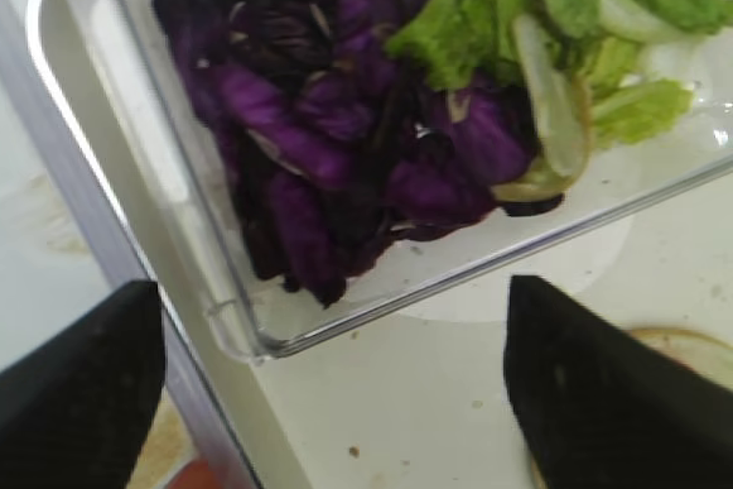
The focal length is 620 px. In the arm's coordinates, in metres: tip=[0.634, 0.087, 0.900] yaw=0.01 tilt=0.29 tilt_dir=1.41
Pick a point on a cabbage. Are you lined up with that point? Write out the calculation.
Cabbage: at (342, 145)
Spot straight below the gripper: (319, 243)
Offset right in the picture ≈ 0.007 m
Offset up in the picture ≈ 0.032 m
Picture right, in the arm's axes = (cos(yaw), sin(yaw)) = (cos(0.01), sin(0.01)) = (1.000, 0.010)
Picture up, in the arm's axes = (-sin(yaw), cos(yaw)) = (-0.010, 1.000)
Move = offset right × picture right + offset up × picture up = 0.007 × (1.000, 0.010) + 0.032 × (-0.010, 1.000) = (0.007, 0.032) m
Target = tip + move = (0.634, 0.087) + (0.007, 0.032) = (0.641, 0.119) m
Distance to move = √(0.007² + 0.032²) = 0.033 m
Lined up (within 0.02 m)? 0.033 ≥ 0.02, so no
